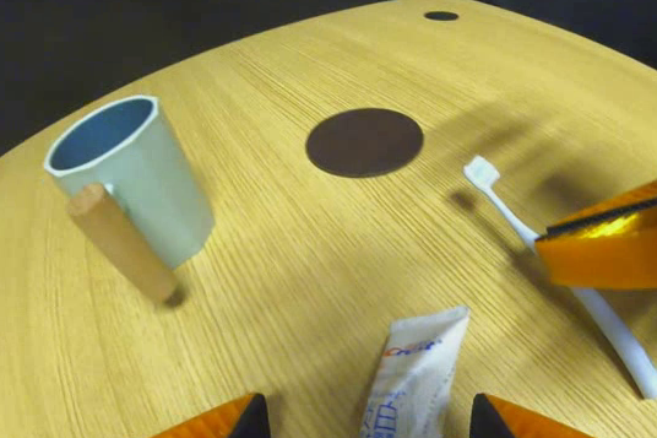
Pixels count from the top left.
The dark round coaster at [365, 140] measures 83 millimeters across.
